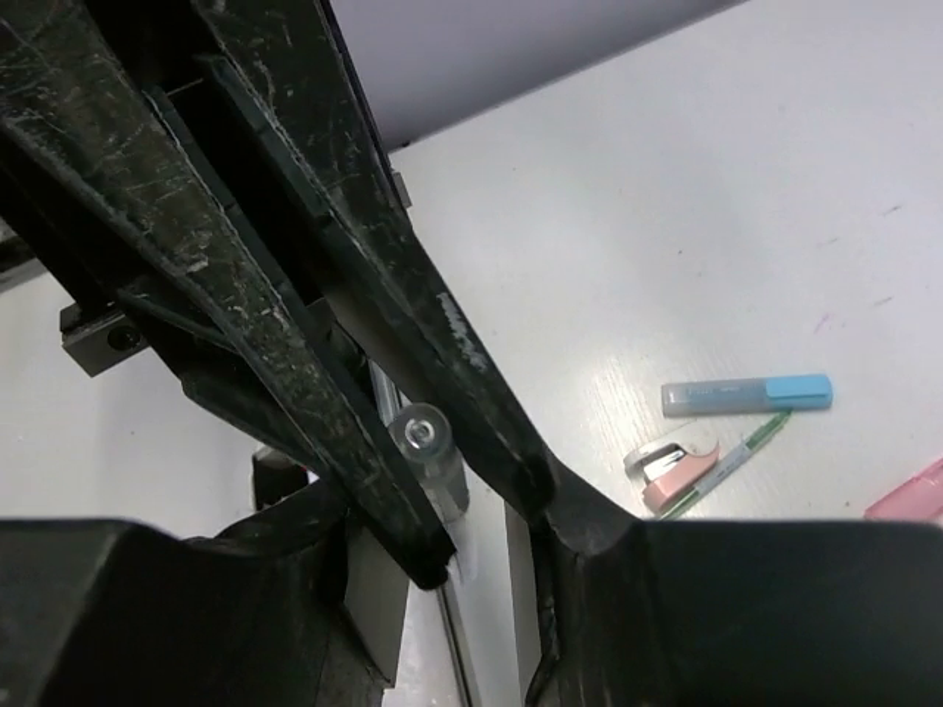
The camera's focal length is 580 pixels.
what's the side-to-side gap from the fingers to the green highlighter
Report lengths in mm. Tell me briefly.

Approximately 197 millimeters to the right.

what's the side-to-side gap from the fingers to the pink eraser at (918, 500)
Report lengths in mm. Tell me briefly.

Approximately 282 millimeters to the right.

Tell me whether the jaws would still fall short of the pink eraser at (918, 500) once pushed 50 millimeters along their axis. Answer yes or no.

yes

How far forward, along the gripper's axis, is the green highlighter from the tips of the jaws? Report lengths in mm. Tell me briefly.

About 133 millimeters.

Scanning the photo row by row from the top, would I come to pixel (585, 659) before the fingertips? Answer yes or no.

No.

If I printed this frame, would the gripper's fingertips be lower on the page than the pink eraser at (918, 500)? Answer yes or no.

No.

